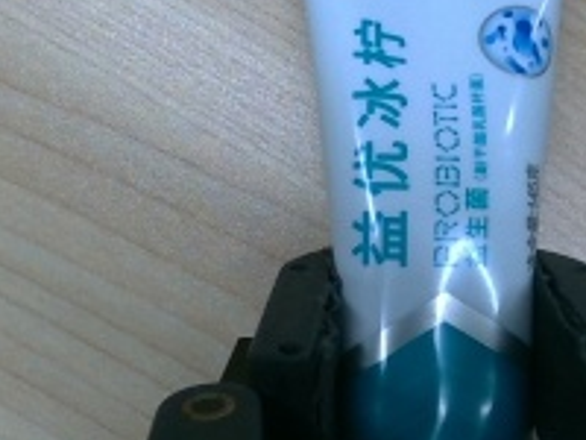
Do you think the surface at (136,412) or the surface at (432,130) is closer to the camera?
Checking the surface at (136,412) against the surface at (432,130), the one with less depth is the surface at (432,130).
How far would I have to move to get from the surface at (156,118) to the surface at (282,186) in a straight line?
The distance of the surface at (156,118) from the surface at (282,186) is about 25 mm.
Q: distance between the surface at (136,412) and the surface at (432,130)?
A straight line from the surface at (136,412) to the surface at (432,130) would be 72 mm long.
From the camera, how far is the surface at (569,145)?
The z-distance from the camera to the surface at (569,145) is 108 mm.
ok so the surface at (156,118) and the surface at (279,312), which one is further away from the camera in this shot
Between the surface at (279,312) and the surface at (156,118), the one that lies farther from the camera is the surface at (156,118).
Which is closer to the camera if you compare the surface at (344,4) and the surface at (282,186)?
Measured from the camera, the closer of the surface at (344,4) and the surface at (282,186) is the surface at (344,4).
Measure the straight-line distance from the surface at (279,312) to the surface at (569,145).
The distance separating the surface at (279,312) and the surface at (569,145) is roughly 63 mm.
